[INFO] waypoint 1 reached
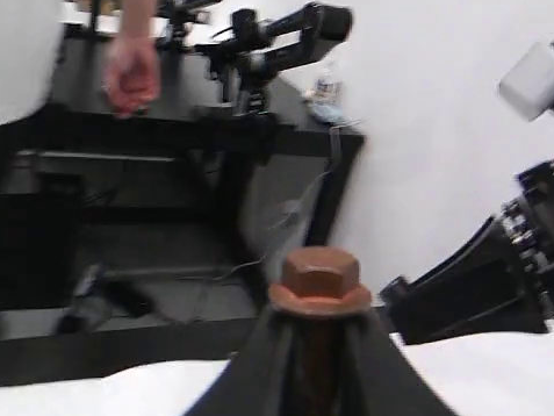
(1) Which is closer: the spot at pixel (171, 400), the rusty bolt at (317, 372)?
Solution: The rusty bolt at (317, 372)
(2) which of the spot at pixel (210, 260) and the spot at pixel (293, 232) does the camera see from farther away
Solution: The spot at pixel (210, 260)
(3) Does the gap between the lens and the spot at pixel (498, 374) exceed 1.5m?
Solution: No
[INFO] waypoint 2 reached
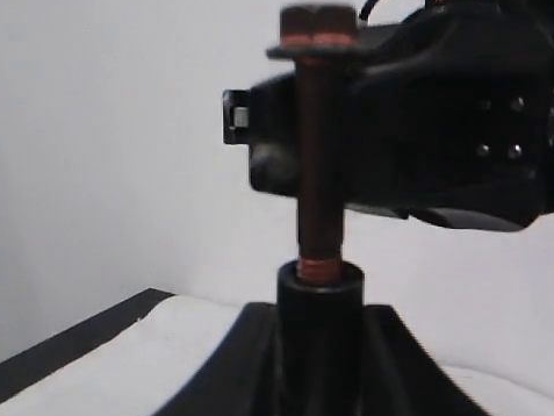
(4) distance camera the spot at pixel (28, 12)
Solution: 0.80m
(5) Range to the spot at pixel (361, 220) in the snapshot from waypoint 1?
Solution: 1.53m
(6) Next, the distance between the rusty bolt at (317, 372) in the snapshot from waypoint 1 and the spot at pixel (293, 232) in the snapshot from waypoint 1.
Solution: 1.69m
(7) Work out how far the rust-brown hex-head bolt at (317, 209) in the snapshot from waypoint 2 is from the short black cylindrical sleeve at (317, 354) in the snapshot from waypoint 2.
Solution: 0.03m
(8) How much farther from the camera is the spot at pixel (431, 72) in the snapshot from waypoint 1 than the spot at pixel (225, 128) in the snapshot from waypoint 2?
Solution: 1.04m
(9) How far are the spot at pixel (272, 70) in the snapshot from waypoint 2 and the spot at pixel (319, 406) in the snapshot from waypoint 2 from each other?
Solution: 0.60m
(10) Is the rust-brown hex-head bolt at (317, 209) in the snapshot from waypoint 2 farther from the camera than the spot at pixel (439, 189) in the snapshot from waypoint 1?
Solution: No
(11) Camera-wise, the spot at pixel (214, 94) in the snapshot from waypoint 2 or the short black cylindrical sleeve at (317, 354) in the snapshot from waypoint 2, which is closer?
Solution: The short black cylindrical sleeve at (317, 354) in the snapshot from waypoint 2
